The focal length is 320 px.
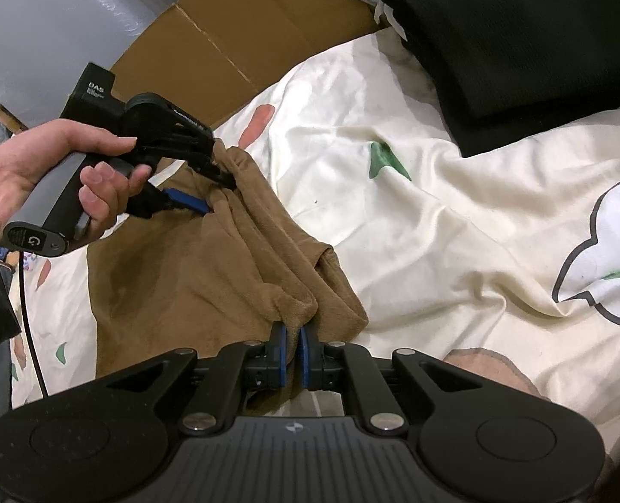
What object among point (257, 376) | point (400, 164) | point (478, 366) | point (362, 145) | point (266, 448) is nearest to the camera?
point (266, 448)

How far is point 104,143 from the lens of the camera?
182mm

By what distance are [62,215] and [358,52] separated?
1.150 feet

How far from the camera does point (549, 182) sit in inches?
5.66

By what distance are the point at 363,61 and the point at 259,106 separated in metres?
0.15

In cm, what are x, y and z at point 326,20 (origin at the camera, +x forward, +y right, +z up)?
(35.9, 2.7, 32.2)

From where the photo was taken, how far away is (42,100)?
48.4 centimetres

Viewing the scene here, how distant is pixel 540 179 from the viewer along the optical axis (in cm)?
14.8

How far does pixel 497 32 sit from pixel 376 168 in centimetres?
13.8

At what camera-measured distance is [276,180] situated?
290 mm

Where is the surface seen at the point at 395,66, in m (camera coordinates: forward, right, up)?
(0.287, 0.092, 0.194)

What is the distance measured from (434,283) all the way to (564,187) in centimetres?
9.9

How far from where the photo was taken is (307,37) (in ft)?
1.27

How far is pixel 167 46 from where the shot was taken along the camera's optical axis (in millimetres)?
390

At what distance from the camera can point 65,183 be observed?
15.2 centimetres

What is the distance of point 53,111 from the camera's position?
517 mm

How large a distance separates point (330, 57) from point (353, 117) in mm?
128

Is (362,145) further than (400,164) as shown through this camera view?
Yes

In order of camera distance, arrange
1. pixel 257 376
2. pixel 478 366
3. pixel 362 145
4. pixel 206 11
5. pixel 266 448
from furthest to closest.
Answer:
pixel 206 11 → pixel 362 145 → pixel 478 366 → pixel 257 376 → pixel 266 448

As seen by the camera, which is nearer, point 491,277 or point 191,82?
point 491,277

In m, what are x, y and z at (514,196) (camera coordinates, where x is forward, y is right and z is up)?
(0.159, 0.121, 0.033)

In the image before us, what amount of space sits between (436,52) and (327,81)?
0.18 metres

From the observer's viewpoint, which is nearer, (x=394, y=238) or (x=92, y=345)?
(x=394, y=238)
